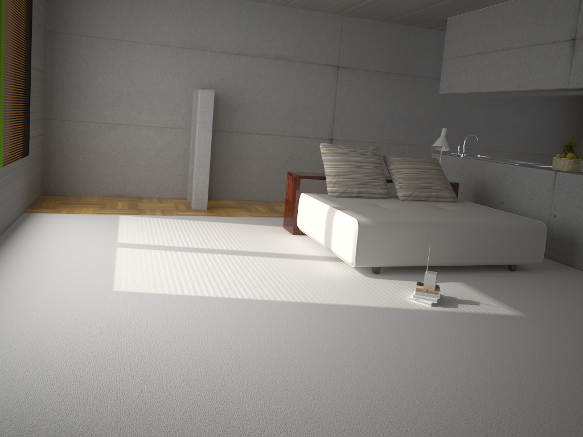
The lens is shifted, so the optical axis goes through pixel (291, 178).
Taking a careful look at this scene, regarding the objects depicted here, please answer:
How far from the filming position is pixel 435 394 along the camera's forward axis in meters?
2.60

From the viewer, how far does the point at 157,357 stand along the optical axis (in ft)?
9.01

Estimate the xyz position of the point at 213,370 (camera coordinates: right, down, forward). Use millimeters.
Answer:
(-411, 1015, 2661)

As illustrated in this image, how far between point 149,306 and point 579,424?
102 inches

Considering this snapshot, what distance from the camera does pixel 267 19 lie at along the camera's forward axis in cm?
796

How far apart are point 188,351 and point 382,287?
77.7 inches

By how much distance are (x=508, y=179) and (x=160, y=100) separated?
5065 millimetres

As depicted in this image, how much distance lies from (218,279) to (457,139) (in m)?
6.53

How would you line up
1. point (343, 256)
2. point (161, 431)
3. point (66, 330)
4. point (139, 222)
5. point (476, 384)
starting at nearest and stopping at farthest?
point (161, 431)
point (476, 384)
point (66, 330)
point (343, 256)
point (139, 222)

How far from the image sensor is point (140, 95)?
296 inches

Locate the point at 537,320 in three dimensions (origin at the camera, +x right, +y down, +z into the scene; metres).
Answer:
(1.86, 1.07, 3.80)

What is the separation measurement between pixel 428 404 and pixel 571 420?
0.69m

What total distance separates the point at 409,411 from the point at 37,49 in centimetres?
618

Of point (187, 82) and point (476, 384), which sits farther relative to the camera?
point (187, 82)

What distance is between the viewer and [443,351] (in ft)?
10.2

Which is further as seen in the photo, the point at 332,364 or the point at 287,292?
the point at 287,292

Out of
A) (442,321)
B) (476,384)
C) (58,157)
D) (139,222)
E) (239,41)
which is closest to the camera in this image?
(476,384)

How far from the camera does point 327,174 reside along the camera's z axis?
584 centimetres

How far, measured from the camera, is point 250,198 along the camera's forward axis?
8.25 m

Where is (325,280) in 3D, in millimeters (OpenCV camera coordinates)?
(293, 882, 4351)

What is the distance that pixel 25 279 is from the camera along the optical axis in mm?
3772

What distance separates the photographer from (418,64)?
887cm
